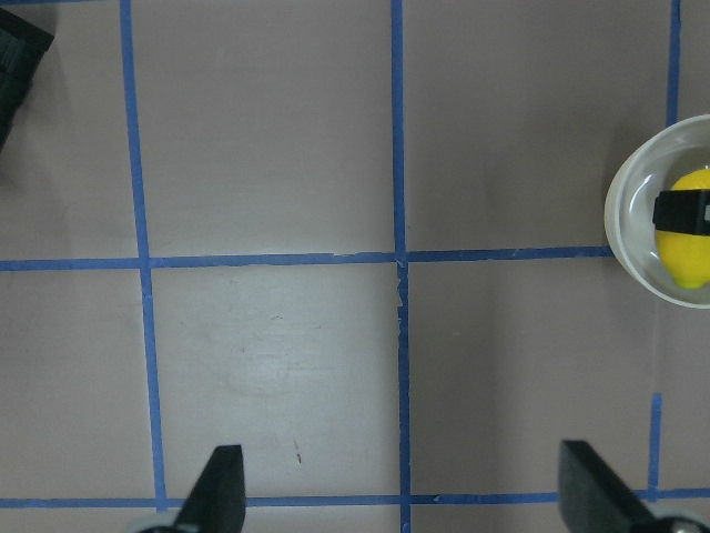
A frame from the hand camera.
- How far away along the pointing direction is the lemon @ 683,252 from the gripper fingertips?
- I'd say 26.9 cm.
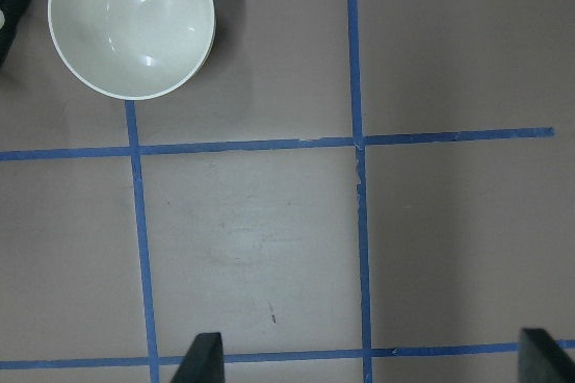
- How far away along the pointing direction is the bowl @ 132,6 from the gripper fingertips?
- I'd say 29.1 cm.
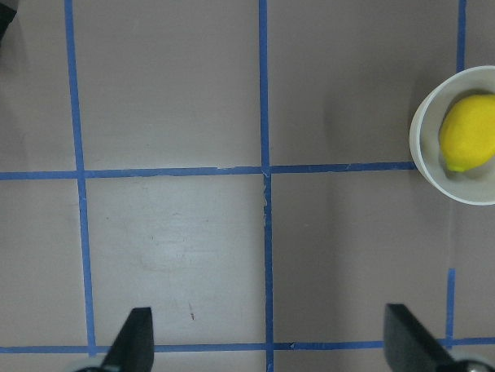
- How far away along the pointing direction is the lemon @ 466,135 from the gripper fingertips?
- I'd say 27.6 cm.
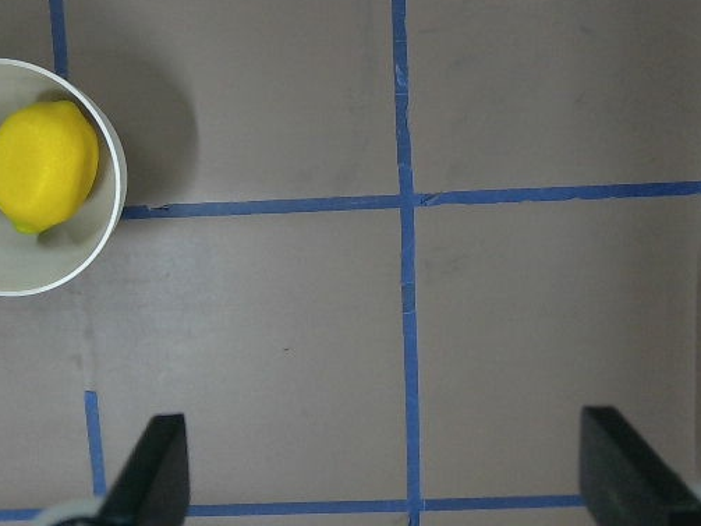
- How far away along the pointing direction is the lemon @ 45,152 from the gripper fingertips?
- I'd say 27.1 cm.
